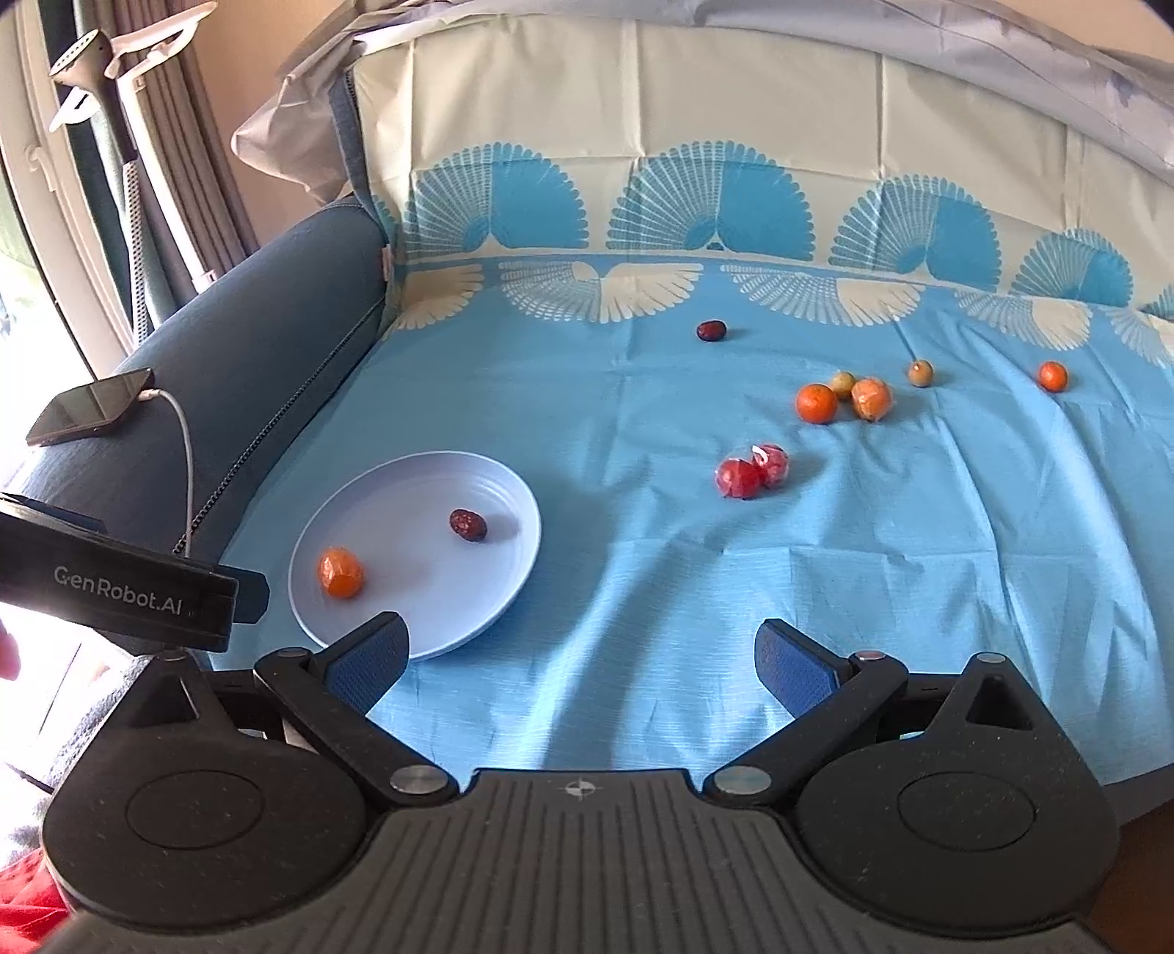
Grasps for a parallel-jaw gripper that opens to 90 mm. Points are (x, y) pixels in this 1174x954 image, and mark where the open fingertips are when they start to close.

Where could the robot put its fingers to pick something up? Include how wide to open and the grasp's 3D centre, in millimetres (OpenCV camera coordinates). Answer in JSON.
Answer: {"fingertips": [[734, 455], [784, 497]], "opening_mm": 57, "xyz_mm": [135, -13, 411]}

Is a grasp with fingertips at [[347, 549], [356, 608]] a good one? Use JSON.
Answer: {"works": true}

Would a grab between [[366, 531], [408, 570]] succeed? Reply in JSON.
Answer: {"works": false, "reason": "misses"}

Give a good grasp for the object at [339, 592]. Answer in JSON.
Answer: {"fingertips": [[318, 601], [373, 558]]}

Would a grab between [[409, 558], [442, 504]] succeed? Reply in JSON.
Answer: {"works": false, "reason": "misses"}

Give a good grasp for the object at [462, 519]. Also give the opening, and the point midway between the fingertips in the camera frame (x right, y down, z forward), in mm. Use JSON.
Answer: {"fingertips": [[455, 548], [478, 510]], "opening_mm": 39, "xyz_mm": [-87, 27, 405]}

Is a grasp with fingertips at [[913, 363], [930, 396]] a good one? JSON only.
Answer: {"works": true}

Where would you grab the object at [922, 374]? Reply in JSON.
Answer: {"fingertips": [[899, 383], [937, 375]]}

